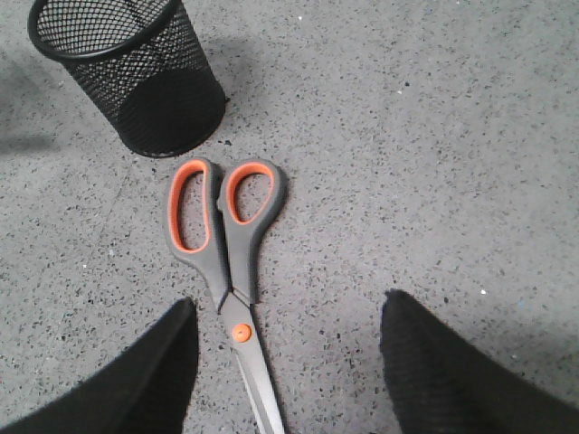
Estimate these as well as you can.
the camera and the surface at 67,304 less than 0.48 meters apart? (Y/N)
Y
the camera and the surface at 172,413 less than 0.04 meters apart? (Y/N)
N
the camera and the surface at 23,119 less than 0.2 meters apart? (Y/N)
N
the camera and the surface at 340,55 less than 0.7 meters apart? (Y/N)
Y
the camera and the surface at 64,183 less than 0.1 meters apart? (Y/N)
N
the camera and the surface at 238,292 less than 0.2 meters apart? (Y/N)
N
